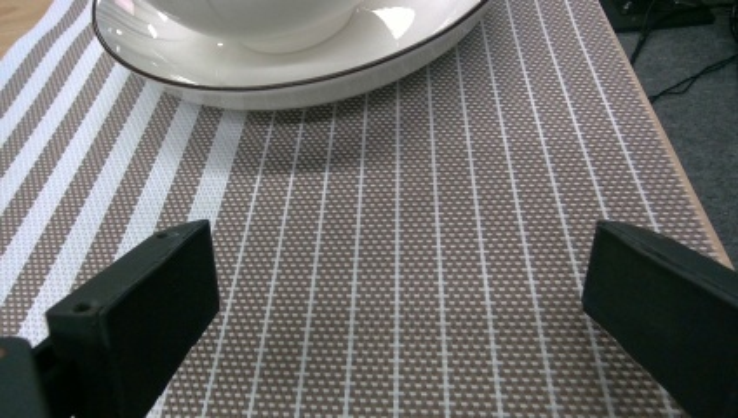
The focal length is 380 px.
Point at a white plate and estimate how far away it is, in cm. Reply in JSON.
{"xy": [401, 32], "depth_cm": 16.5}
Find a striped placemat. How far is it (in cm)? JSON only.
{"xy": [402, 204], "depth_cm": 12.6}
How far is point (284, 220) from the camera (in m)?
0.129
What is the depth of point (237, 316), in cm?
11.3
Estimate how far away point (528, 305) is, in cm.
10.5
